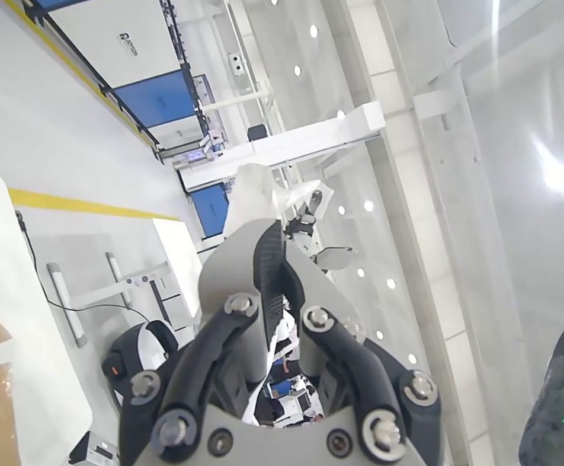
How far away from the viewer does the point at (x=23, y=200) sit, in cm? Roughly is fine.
148 centimetres
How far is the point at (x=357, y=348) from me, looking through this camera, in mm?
77 millimetres
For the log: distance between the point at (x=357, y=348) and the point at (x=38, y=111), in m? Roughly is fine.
2.63 metres
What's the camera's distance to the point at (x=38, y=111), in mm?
1887 millimetres
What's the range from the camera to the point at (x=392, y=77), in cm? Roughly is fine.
499 centimetres
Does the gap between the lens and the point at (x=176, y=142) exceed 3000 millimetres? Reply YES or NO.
YES
